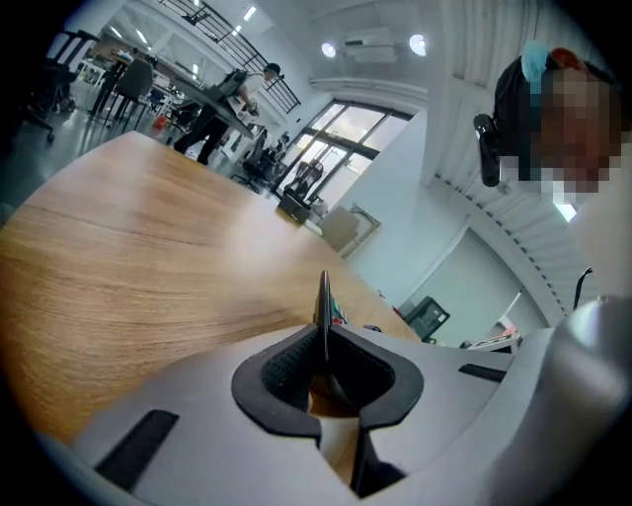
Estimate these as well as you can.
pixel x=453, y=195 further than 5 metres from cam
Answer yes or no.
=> No.
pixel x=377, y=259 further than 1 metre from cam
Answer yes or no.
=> Yes.
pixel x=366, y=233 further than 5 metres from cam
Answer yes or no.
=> No.
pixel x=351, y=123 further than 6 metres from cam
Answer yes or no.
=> No.
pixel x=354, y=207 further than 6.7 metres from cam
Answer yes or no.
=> No.
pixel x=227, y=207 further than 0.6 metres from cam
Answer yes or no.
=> No.
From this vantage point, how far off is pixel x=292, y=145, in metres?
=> Approximately 4.31 metres.
